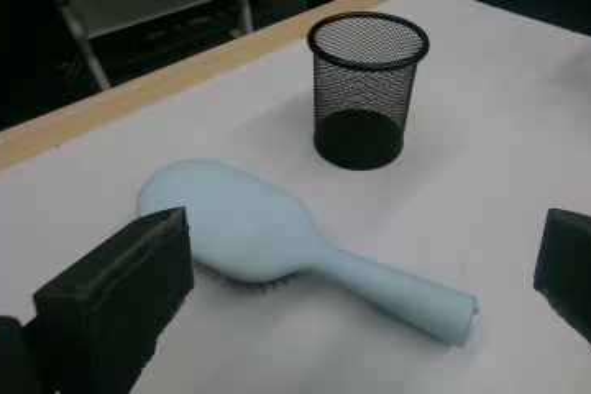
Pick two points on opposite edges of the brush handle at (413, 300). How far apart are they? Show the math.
Actual size ≈ 9.7 cm
Opposite edges: (317, 262), (474, 324)
Apparent size = √((474 - 317)² + (324 - 262)²) = 169 px
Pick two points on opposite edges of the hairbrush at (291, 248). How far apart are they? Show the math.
Actual size ≈ 22.0 cm
Opposite edges: (144, 185), (473, 326)
Apparent size = √((473 - 144)² + (326 - 185)²) = 358 px
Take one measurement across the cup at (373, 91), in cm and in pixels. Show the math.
Actual size ≈ 7.4 cm
Opposite edges: (314, 91), (411, 91)
Apparent size = 411 - 314 = 97 px
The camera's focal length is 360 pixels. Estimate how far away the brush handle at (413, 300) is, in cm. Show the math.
Depth = focal length × actual size / apparent size = 360 × 9.7 / 169 = 20.7 cm
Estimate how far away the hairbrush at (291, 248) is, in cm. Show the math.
Depth = focal length × actual size / apparent size = 360 × 22.0 / 358 = 22.1 cm
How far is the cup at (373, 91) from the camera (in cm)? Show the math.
Depth = focal length × actual size / apparent size = 360 × 7.4 / 97 = 27.5 cm
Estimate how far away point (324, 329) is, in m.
0.221
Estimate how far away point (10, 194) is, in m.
0.285
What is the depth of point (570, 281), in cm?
7.8
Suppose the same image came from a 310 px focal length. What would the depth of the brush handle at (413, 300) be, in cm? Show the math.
Depth = focal length × actual size / apparent size = 310 × 9.7 / 169 = 17.8 cm
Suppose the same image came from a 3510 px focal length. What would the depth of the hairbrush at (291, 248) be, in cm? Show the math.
Depth = focal length × actual size / apparent size = 3510 × 22.0 / 358 = 215.7 cm
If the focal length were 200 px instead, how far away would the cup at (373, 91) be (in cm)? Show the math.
Depth = focal length × actual size / apparent size = 200 × 7.4 / 97 = 15.3 cm
